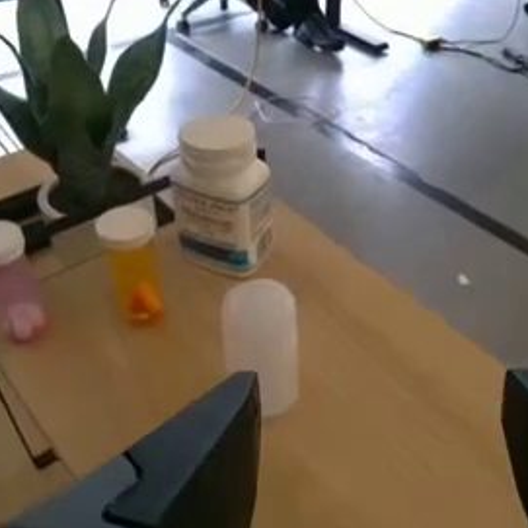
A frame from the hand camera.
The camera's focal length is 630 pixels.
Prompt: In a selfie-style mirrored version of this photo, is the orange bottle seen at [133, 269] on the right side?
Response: yes

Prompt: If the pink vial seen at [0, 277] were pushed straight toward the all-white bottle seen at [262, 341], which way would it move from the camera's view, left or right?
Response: right

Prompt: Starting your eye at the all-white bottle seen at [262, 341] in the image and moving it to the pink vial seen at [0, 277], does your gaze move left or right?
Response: left

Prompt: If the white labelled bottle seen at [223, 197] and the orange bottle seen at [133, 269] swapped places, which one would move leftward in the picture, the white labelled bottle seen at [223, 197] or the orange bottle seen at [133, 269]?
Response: the white labelled bottle

